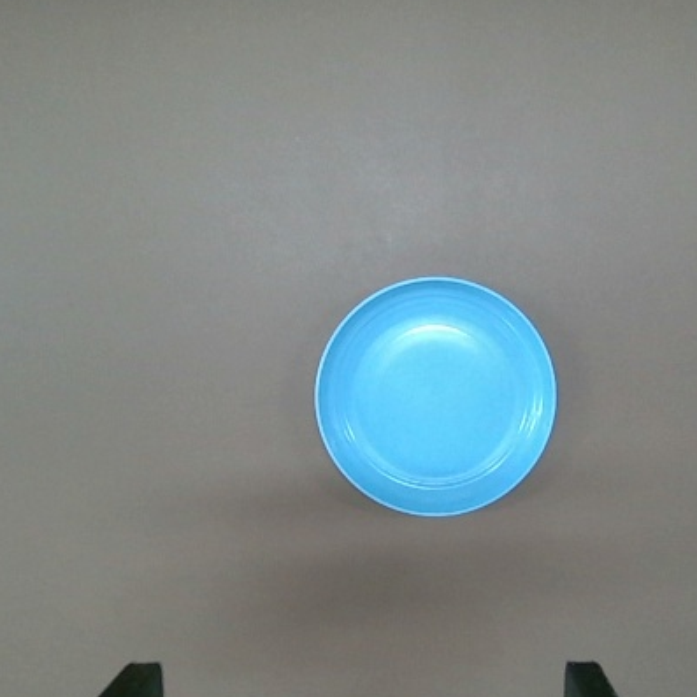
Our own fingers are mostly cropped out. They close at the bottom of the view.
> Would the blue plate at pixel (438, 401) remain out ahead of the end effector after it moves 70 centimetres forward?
nope
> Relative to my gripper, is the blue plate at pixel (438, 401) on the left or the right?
right
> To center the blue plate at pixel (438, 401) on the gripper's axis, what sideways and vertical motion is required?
3.4 centimetres right, then 4.2 centimetres up
